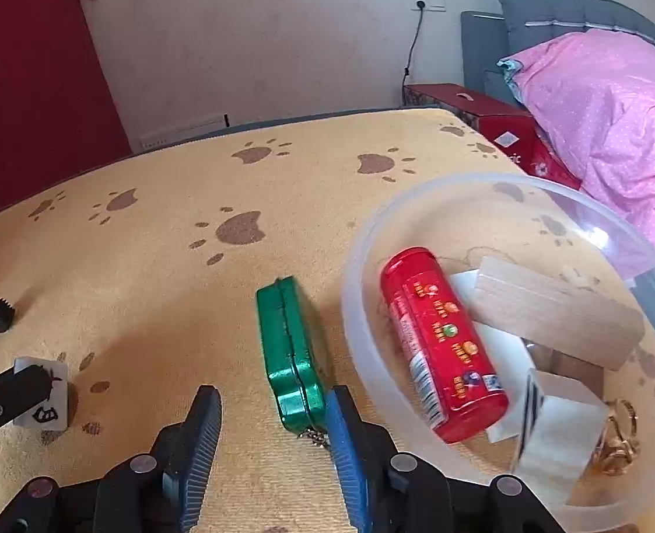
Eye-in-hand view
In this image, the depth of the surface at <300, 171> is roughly 33cm.
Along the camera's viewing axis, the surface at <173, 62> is 123cm out.
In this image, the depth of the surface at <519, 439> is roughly 12cm.
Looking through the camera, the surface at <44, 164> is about 70cm away.
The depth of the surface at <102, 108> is 112cm.
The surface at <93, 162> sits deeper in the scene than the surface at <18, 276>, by 74cm.
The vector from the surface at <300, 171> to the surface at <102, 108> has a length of 128cm.
